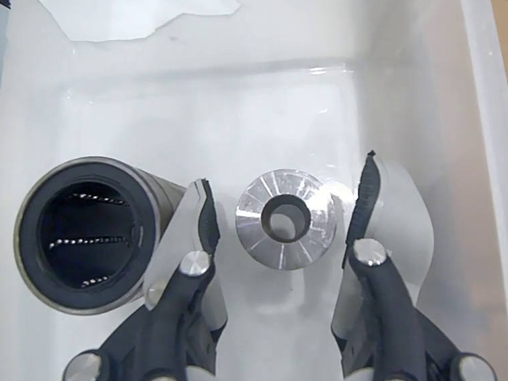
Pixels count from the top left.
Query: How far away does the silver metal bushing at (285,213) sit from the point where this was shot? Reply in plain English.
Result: The camera is 0.117 meters from the silver metal bushing at (285,213).
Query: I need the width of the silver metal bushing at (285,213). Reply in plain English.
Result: My estimate is 0.035 meters.
